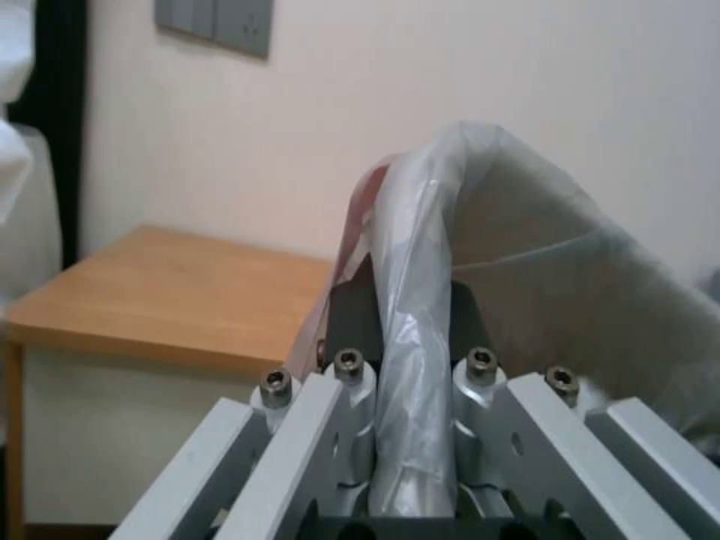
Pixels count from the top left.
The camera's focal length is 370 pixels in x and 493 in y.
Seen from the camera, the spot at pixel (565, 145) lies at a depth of 73.2 cm.
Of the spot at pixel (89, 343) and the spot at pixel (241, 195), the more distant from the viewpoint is the spot at pixel (241, 195).
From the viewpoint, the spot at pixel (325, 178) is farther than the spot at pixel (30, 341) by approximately 36.1 cm.
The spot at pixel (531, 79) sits 69.2 cm from the camera.
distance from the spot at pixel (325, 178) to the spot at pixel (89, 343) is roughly 42.4 cm
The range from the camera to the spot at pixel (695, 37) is 73.6 cm.
